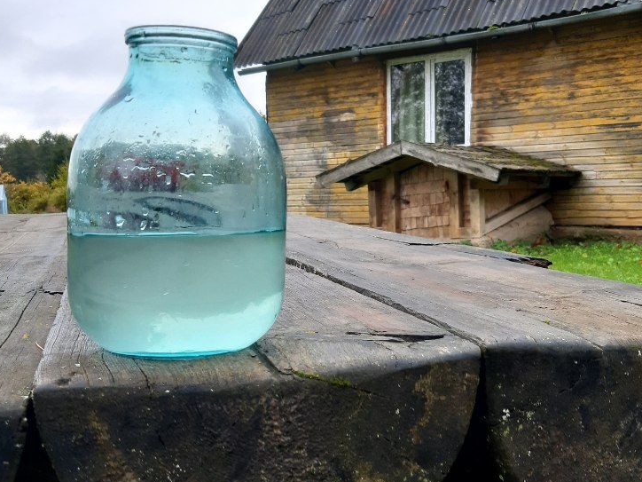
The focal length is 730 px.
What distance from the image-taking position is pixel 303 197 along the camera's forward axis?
39.0 ft

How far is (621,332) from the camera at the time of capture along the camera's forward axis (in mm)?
855

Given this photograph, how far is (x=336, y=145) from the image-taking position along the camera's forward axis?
11398mm

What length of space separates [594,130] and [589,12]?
4.77ft

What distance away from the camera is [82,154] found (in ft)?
2.75

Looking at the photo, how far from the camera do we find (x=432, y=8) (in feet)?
32.8

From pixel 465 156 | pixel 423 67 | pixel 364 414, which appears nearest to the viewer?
pixel 364 414

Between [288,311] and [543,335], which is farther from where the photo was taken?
[288,311]

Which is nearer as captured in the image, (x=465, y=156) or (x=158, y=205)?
(x=158, y=205)

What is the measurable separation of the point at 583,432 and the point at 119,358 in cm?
49

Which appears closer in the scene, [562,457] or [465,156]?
[562,457]

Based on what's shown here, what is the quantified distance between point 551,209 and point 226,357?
30.9 feet

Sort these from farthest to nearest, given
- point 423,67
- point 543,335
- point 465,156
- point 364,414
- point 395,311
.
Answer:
1. point 423,67
2. point 465,156
3. point 395,311
4. point 543,335
5. point 364,414

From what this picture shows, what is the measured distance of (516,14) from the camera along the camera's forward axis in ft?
29.5

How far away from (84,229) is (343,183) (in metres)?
9.44

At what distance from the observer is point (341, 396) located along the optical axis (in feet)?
2.21

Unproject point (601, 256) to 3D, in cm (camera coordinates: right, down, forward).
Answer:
(307, 17, 796)

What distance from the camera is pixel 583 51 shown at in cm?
907

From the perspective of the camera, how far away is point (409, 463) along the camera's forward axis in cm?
70

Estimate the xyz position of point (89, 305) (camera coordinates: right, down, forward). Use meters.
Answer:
(-0.25, 0.07, 0.81)

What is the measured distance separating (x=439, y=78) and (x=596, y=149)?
254cm

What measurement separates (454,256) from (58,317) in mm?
1252

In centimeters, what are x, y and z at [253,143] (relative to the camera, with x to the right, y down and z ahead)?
(-8, -11, 84)
